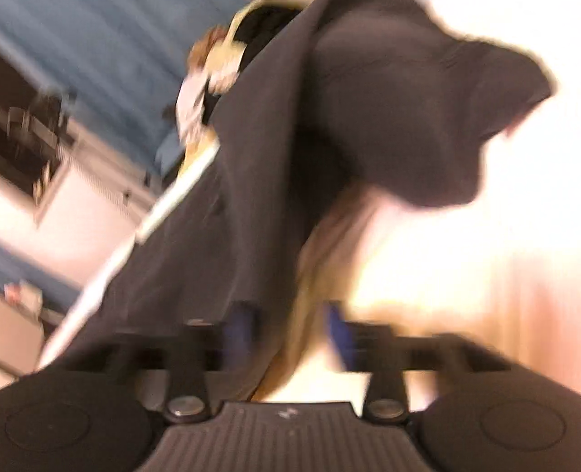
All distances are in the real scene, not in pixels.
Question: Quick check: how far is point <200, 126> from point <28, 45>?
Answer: 94.0 cm

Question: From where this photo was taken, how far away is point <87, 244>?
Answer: 162.4 cm

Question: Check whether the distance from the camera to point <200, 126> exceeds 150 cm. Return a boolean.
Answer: False

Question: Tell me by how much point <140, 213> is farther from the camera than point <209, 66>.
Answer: 37.0 cm

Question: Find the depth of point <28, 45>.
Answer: 92.8 cm

